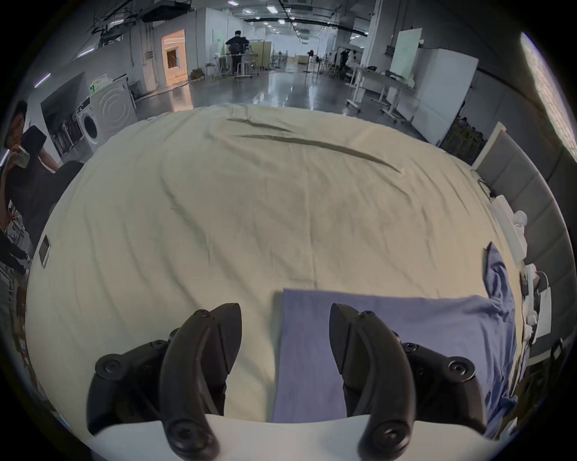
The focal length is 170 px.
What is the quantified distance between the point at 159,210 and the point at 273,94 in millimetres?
3088

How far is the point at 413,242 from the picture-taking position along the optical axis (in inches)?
8.67

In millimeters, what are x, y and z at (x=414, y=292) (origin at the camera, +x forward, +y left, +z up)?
(176, -165, -81)

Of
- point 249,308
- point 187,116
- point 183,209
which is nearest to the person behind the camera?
point 249,308

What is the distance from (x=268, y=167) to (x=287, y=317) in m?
0.232

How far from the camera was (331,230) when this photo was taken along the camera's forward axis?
217mm

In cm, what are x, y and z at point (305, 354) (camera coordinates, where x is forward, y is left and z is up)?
(13.4, -1.6, -11.6)

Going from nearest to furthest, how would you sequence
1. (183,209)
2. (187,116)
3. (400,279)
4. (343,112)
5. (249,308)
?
1. (249,308)
2. (400,279)
3. (183,209)
4. (187,116)
5. (343,112)

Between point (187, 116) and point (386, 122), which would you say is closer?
point (187, 116)

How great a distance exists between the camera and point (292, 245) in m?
0.199

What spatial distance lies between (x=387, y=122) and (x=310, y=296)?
3057 millimetres

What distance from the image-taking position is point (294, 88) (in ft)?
8.529

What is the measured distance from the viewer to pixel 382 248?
20.9 cm

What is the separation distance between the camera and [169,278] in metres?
0.159

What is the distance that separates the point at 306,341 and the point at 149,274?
0.193 meters

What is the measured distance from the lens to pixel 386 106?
276.1cm

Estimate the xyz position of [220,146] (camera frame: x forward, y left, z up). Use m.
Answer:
(0.309, 0.142, 0.176)

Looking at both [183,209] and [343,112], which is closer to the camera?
[183,209]

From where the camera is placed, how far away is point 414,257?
0.205 m

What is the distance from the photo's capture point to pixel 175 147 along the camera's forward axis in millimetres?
309

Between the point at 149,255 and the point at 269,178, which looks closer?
the point at 149,255

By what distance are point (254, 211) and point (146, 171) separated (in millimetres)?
272

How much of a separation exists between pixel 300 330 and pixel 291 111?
0.567 metres
